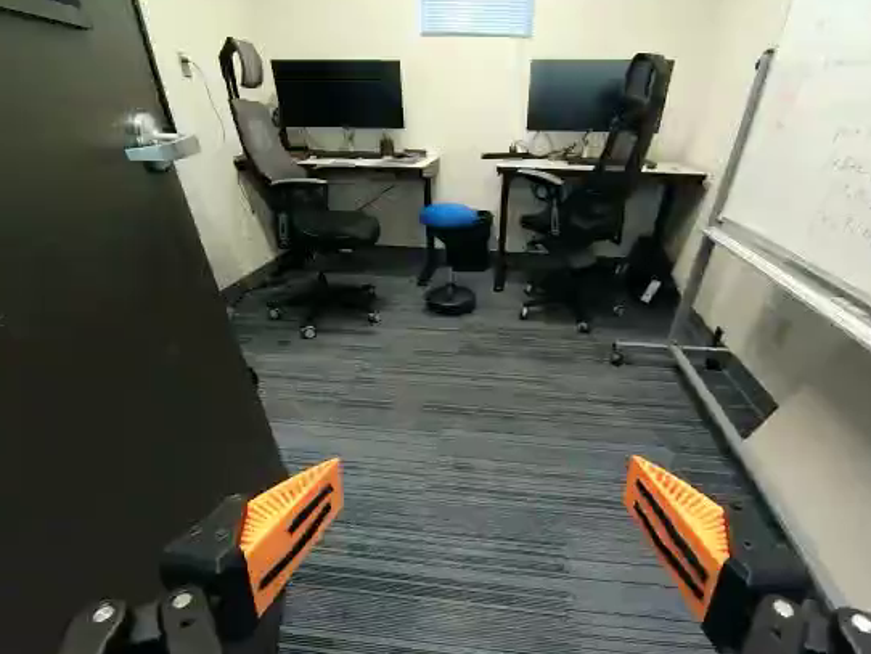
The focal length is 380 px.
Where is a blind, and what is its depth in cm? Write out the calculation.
Pixel: (478, 4)
Edges: (420, 8), (532, 8)
Apparent size = 532 − 420 = 112 px
Physical size ≈ 69.4 cm
Depth = focal length × physical size ÷ apparent size = 380 × 69.4 ÷ 112 = 235.5 cm
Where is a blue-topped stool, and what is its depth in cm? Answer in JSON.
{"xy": [450, 214], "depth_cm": 207.0}
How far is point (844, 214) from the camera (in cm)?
94.5
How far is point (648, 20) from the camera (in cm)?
228.1
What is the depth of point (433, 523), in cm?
119.7
